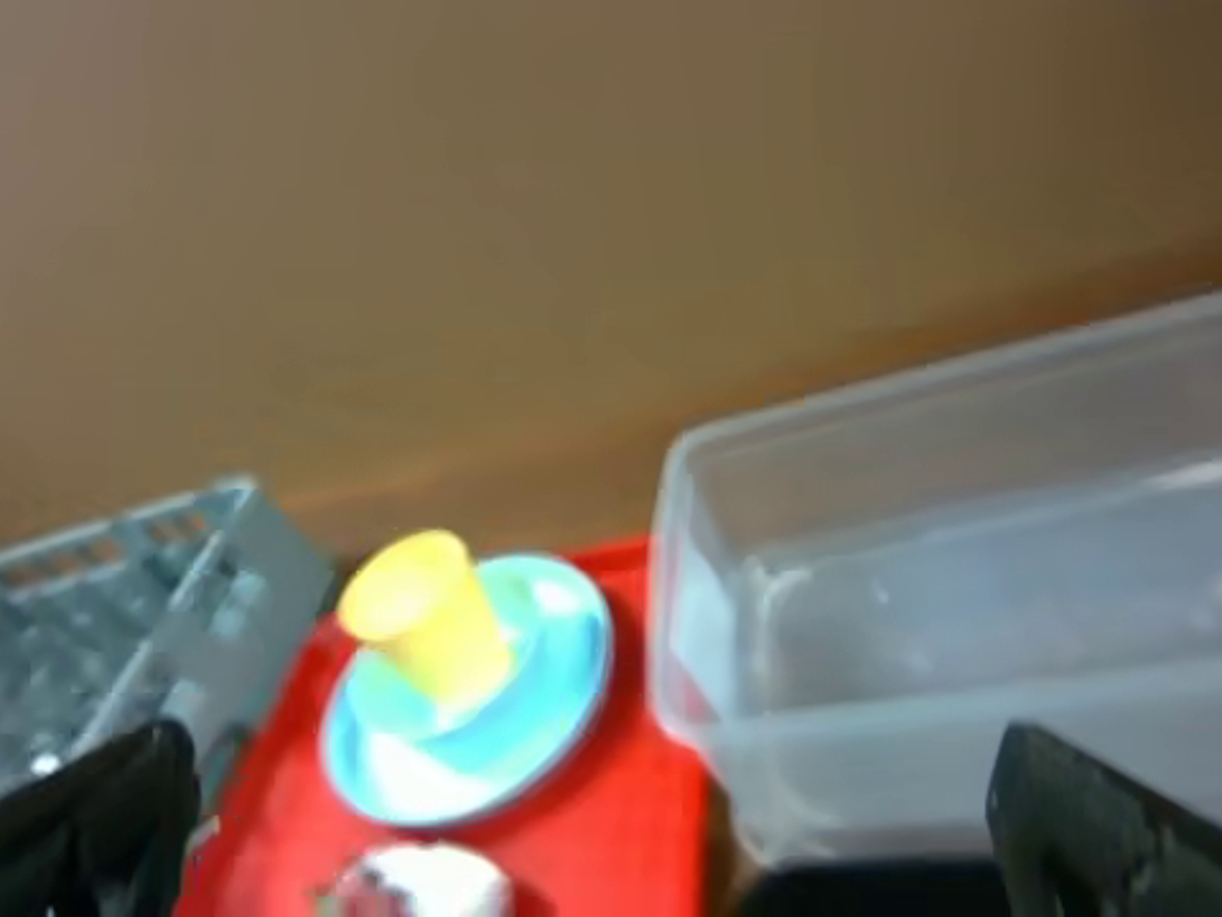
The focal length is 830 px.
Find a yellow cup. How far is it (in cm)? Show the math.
Position in the image: (416, 610)
Edge pixels: (393, 665), (477, 580)
Span in pixels = sqrt((477 - 393)^2 + (665 - 580)^2) = 120 px
True span ≈ 6.3 cm
Distance = focal length * true span / span in pixels = 830 * 6.3 / 120 = 43.6 cm
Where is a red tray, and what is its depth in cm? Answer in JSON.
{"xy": [591, 841], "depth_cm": 38.8}
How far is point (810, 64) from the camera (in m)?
0.518
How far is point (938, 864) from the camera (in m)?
0.286
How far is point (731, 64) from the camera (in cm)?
52.4
